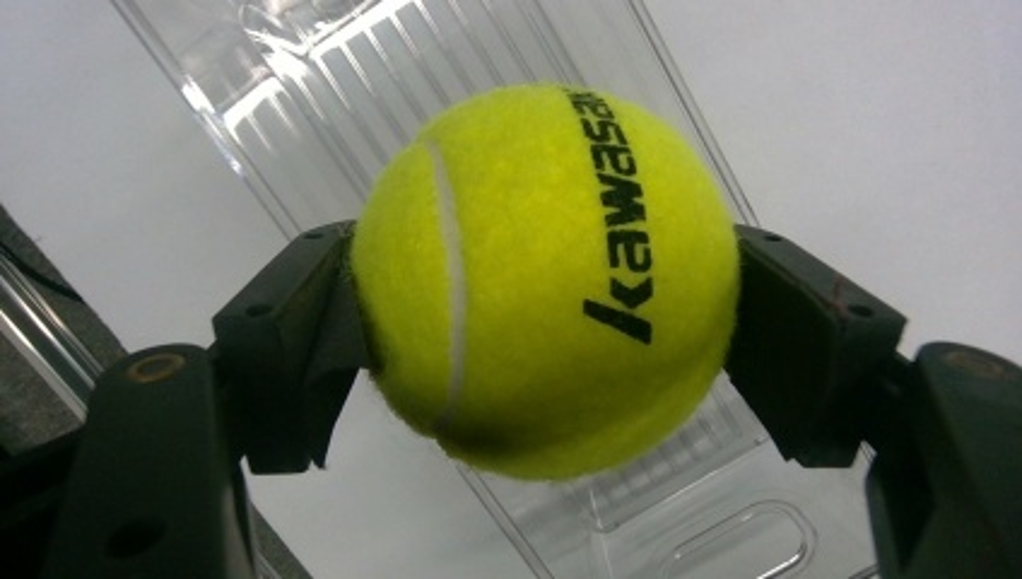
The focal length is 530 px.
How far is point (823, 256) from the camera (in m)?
0.206
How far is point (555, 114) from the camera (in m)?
0.064
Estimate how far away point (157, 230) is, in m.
0.197
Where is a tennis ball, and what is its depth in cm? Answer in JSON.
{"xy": [543, 247], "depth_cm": 5.6}
